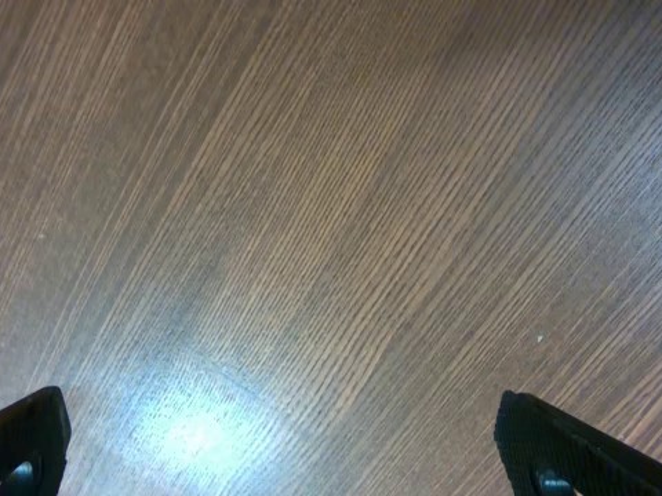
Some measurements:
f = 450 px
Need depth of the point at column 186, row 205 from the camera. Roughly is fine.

239 millimeters

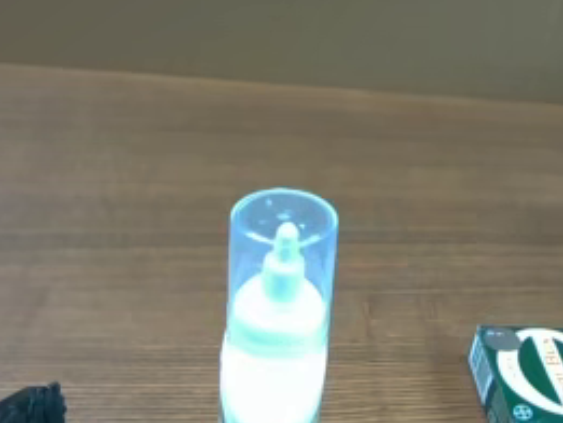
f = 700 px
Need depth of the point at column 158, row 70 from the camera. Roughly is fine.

616 millimeters

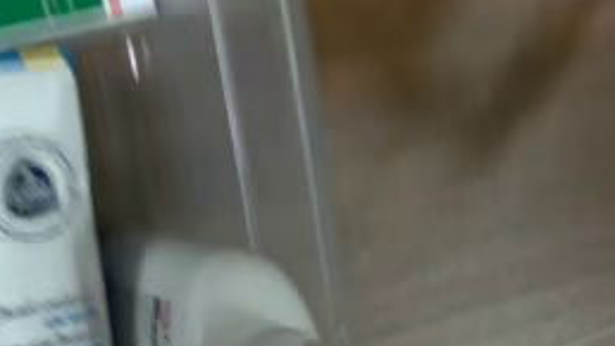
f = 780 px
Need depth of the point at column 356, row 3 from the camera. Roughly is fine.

276 millimeters

